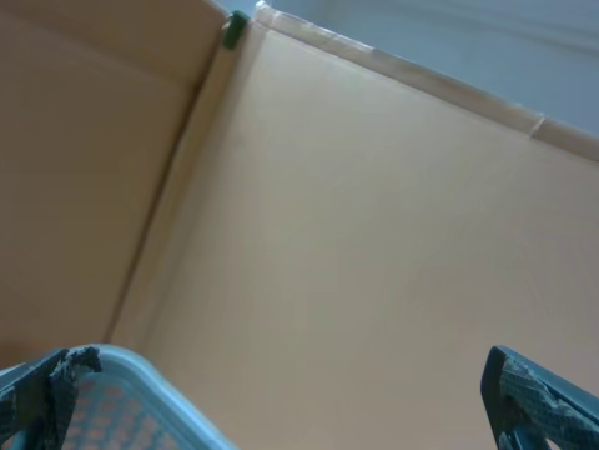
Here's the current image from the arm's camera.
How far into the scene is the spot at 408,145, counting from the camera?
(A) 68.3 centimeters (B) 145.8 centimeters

A

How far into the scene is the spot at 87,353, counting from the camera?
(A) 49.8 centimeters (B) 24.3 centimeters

A

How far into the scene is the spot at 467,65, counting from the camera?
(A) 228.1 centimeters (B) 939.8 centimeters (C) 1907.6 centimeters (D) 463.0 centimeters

A

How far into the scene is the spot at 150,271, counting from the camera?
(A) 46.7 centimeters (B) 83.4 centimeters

B

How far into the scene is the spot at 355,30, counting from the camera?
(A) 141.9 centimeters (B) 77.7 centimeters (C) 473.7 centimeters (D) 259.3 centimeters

D

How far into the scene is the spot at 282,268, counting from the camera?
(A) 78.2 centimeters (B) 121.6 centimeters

A

